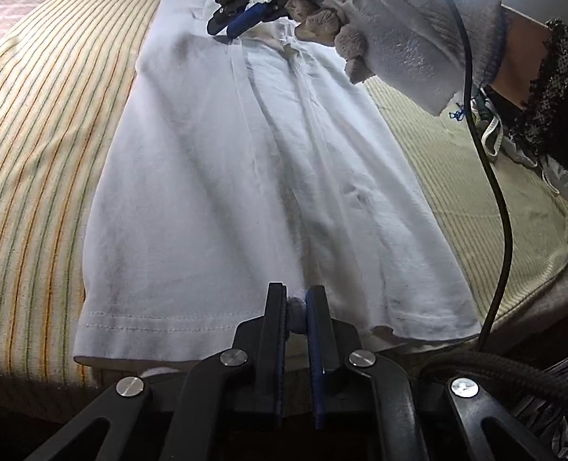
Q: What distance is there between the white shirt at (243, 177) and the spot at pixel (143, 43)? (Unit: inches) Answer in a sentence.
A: The direct distance between the white shirt at (243, 177) and the spot at pixel (143, 43) works out to 7.5 in.
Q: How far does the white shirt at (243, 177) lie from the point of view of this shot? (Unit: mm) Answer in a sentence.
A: The depth of the white shirt at (243, 177) is 196 mm.
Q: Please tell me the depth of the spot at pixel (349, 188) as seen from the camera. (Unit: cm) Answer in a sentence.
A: The z-distance from the camera to the spot at pixel (349, 188) is 22.9 cm.
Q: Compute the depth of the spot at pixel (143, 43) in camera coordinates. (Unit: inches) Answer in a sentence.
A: The spot at pixel (143, 43) has a depth from the camera of 10.2 in.
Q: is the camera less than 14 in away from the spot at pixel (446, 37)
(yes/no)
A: Yes.
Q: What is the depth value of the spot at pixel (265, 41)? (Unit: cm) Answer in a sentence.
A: From where the picture was taken, the spot at pixel (265, 41) is about 33.1 cm away.
